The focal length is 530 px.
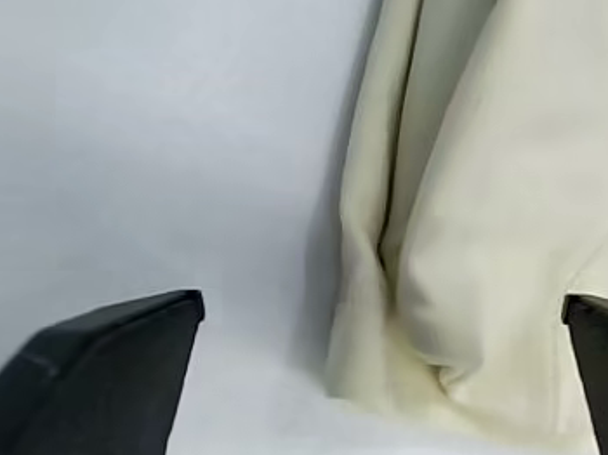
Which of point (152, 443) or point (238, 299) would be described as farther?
point (238, 299)

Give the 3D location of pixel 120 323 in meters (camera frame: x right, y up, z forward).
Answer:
(-0.025, -0.013, 0.077)

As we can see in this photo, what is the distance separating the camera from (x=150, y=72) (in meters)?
0.119

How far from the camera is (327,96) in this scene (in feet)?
0.440

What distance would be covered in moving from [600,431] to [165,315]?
0.075m

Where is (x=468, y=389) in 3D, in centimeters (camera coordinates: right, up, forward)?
(3.7, -3.7, 11.5)

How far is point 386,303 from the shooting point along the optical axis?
0.114 m

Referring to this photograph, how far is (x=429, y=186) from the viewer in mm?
106

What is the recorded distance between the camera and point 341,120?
135 mm

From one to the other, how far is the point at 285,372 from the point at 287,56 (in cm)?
7.6

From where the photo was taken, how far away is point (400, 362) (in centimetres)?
11.5

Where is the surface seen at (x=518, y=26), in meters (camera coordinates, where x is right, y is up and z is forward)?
(0.048, 0.045, 0.116)

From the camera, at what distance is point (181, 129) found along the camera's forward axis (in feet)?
0.397

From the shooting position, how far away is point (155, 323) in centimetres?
8.6

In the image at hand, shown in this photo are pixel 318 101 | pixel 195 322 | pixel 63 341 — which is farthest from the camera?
pixel 318 101

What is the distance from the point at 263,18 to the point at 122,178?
1.94 inches

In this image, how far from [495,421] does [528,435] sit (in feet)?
0.038

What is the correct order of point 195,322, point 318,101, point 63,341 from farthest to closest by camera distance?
1. point 318,101
2. point 195,322
3. point 63,341

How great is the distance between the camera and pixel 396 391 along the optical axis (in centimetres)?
11.6

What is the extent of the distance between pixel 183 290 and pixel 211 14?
6.4 centimetres

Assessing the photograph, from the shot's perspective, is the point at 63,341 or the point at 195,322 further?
the point at 195,322

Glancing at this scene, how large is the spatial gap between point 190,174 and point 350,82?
0.047 metres

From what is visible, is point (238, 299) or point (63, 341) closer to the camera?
point (63, 341)
